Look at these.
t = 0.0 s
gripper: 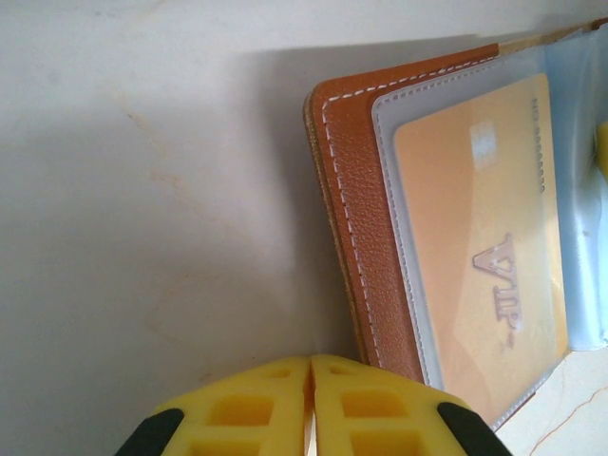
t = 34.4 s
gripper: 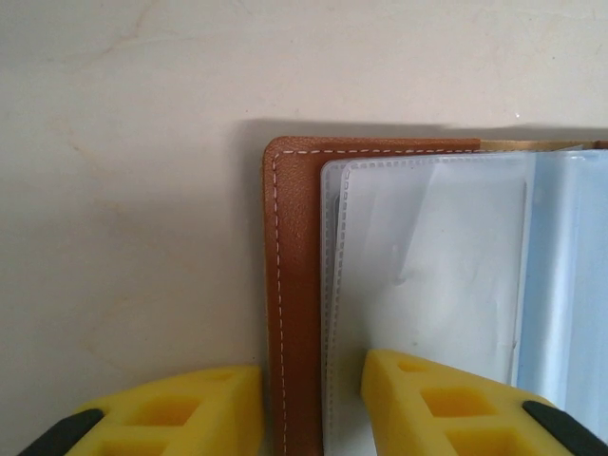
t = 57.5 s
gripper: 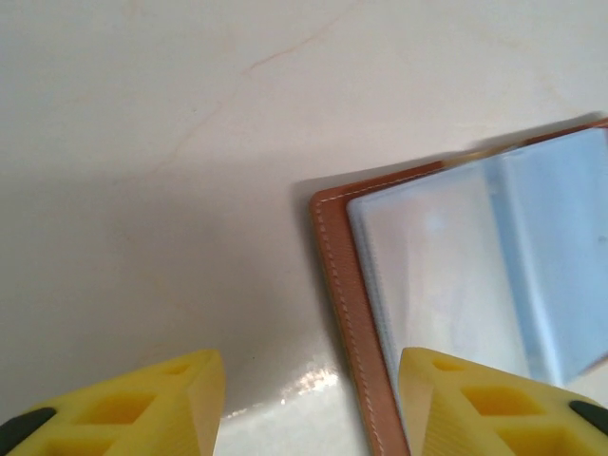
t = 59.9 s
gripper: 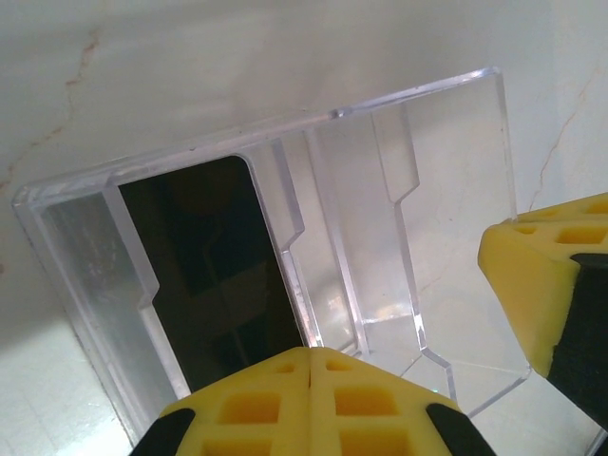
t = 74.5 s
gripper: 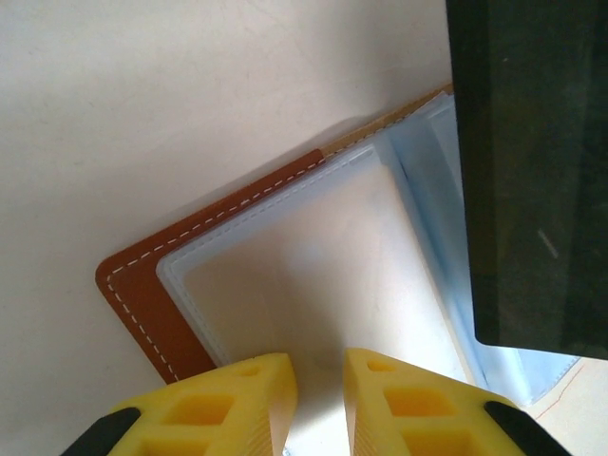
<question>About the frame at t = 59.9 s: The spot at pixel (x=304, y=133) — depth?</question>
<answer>142 mm</answer>
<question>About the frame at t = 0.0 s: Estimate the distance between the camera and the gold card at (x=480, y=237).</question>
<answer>84 mm</answer>
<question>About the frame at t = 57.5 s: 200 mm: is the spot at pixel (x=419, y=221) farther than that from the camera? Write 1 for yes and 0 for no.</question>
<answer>0</answer>
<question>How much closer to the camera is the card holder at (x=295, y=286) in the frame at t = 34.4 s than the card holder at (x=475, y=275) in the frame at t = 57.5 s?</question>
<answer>56 mm</answer>
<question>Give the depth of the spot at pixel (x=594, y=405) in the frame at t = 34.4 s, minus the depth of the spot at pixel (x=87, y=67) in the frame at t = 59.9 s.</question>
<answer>22 mm</answer>
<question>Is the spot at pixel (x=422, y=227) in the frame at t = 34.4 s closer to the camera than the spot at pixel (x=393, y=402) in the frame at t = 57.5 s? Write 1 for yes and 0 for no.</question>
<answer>1</answer>
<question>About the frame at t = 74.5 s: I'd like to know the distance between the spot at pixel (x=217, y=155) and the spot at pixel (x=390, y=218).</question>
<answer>46 mm</answer>
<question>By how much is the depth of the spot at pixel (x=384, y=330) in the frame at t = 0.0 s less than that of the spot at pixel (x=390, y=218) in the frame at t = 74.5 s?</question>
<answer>23 mm</answer>
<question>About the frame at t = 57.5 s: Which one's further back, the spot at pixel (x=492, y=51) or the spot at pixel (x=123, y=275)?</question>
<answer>The spot at pixel (x=492, y=51)</answer>
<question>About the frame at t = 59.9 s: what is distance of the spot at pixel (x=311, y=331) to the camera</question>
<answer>154 mm</answer>
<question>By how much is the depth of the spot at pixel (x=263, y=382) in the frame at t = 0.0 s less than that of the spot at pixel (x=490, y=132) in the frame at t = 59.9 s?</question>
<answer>137 mm</answer>
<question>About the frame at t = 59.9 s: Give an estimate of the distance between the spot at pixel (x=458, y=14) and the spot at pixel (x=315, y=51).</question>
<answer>92 mm</answer>
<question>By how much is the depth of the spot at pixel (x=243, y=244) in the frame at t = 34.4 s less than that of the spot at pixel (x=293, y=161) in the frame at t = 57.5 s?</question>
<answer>46 mm</answer>
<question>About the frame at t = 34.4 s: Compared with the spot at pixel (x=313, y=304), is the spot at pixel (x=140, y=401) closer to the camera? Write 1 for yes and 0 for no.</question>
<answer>1</answer>
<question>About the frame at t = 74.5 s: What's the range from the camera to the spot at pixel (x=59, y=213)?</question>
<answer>75 mm</answer>
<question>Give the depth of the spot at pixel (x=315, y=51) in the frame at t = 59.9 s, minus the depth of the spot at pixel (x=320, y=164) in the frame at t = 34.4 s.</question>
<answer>58 mm</answer>
